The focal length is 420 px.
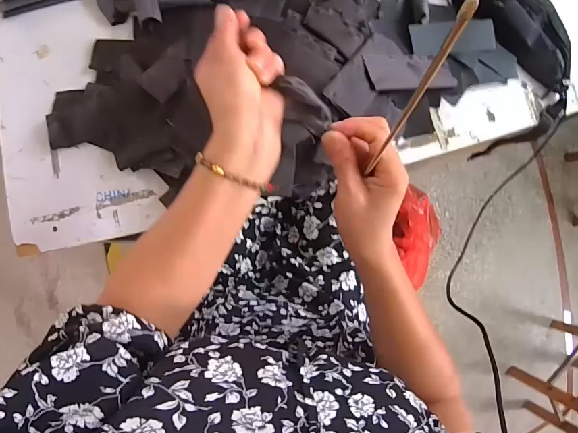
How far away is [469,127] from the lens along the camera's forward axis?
0.574 m

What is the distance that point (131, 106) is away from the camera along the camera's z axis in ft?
1.590

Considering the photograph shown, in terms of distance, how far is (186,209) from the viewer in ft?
1.098

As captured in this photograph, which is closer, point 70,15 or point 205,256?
point 205,256

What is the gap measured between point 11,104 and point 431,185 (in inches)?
50.20

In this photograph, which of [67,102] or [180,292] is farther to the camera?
[67,102]

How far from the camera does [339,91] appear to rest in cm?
47.7

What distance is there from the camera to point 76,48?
508mm

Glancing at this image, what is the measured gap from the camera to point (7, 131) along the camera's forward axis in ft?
1.636

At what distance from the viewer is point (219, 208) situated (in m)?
0.337

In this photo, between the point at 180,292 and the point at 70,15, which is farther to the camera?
the point at 70,15

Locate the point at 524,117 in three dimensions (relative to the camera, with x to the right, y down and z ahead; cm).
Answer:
(39.0, -14.5, 58.5)

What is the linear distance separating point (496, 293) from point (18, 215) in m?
1.516

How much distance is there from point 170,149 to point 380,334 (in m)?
0.326

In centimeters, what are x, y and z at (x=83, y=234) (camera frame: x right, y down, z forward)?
(-27.0, 3.0, 50.7)

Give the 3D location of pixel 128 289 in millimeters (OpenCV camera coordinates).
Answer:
(-146, 70, 361)

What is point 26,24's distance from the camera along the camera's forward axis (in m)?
0.510

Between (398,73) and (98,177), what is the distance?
43.0cm

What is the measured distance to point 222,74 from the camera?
1.097 ft

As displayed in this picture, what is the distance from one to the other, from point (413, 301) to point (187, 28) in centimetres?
43.5

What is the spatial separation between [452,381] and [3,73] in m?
0.746
